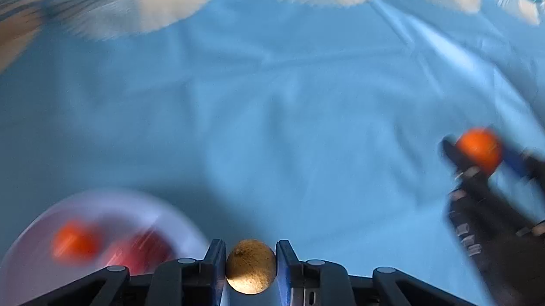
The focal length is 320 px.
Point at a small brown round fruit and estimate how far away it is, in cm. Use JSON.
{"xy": [251, 267], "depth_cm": 13.0}
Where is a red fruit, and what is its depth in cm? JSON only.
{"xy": [143, 248], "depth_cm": 23.4}
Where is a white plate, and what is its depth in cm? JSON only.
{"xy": [45, 222], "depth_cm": 23.1}
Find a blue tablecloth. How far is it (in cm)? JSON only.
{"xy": [284, 105], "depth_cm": 33.5}
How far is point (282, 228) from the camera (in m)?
0.268
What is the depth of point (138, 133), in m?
0.310
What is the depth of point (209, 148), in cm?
30.6
